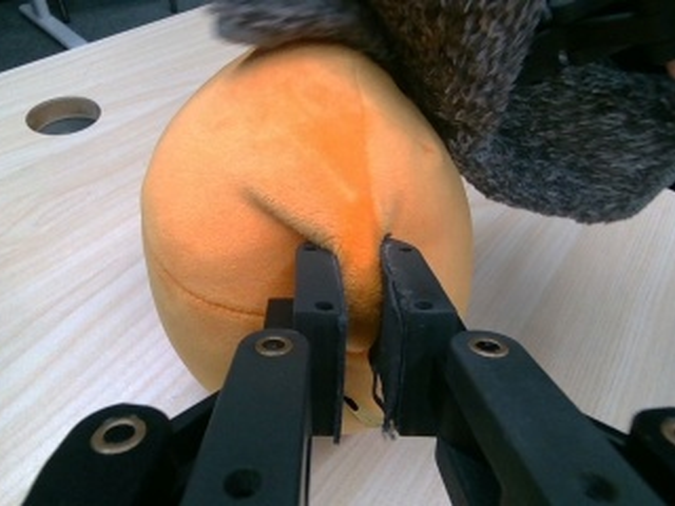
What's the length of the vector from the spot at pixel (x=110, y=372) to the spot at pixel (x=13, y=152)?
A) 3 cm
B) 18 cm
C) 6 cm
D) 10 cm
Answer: B
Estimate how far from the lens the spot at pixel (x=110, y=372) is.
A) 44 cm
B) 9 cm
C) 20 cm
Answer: C
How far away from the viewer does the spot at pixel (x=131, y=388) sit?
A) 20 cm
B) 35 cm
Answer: A
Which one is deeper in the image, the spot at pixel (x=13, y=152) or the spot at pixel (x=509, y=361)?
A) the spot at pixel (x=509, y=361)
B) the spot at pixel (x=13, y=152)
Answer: B
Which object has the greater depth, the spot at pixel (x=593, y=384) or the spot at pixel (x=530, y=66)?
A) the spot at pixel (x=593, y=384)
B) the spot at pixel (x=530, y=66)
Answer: A
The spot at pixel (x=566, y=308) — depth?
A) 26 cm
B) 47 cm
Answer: A
